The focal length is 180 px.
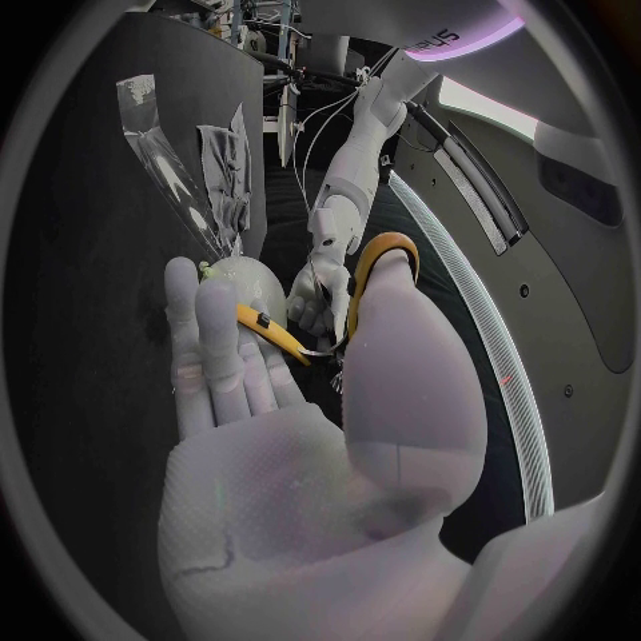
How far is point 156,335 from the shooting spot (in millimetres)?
178

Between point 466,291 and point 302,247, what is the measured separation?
145.9 cm

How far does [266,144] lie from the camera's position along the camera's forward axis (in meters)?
2.001

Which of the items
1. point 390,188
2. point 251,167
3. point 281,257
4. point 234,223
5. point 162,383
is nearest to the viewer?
point 162,383

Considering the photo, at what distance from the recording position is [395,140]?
200.0 centimetres

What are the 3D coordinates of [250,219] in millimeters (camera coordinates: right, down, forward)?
(-216, -268, 546)

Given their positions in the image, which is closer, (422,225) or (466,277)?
(466,277)

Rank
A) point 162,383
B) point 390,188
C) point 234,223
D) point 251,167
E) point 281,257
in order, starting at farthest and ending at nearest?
point 390,188 > point 281,257 > point 251,167 > point 234,223 > point 162,383

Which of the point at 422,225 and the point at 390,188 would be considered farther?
the point at 390,188

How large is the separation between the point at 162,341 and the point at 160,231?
0.116m

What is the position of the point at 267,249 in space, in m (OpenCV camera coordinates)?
(-0.338, -0.404, 1.224)

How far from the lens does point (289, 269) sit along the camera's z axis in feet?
3.744

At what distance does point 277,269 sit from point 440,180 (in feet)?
6.103

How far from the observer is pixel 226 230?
0.356 meters

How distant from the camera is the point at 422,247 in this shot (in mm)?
1612

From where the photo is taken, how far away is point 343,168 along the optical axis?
0.909 feet

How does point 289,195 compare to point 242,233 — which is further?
point 289,195

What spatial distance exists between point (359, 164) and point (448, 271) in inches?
67.90

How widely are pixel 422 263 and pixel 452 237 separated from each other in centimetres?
45.0

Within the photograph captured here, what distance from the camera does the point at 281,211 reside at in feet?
5.023

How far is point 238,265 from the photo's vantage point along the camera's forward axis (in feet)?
0.787

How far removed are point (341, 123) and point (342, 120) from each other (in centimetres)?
3.5

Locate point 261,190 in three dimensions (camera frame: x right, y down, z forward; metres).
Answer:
(-0.214, -0.409, 0.625)
